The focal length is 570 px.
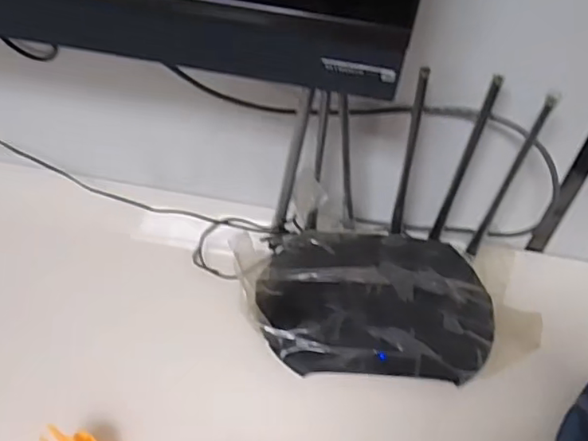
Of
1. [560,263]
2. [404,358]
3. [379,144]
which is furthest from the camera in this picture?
[560,263]

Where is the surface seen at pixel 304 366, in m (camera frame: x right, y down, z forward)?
(0.009, 0.123, 0.485)

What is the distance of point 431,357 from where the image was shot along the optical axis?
1.603ft

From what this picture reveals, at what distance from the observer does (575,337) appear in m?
0.533

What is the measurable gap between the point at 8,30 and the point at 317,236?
0.309 metres

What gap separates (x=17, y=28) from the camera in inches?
16.12

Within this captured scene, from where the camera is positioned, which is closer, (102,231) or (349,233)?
(349,233)

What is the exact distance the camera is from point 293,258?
1.796ft

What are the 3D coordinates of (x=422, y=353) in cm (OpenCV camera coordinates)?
(10.9, 11.4, 48.8)

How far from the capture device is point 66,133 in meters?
0.653

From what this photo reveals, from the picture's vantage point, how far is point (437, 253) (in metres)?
0.548

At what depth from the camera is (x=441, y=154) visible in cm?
52.5

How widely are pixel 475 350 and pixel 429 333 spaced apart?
0.141 ft

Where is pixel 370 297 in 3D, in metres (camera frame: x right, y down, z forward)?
(0.069, 0.069, 0.513)

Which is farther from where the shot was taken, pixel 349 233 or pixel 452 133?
pixel 349 233

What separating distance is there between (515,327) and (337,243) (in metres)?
0.183

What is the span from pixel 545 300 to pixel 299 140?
0.947ft

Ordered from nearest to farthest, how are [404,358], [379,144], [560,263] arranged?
[404,358] → [379,144] → [560,263]

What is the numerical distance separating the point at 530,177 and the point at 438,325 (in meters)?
0.171

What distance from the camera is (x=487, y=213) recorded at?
0.531 meters

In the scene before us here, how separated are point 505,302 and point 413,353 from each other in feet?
0.407

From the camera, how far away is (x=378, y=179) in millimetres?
558

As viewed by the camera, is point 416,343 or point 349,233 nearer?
point 416,343
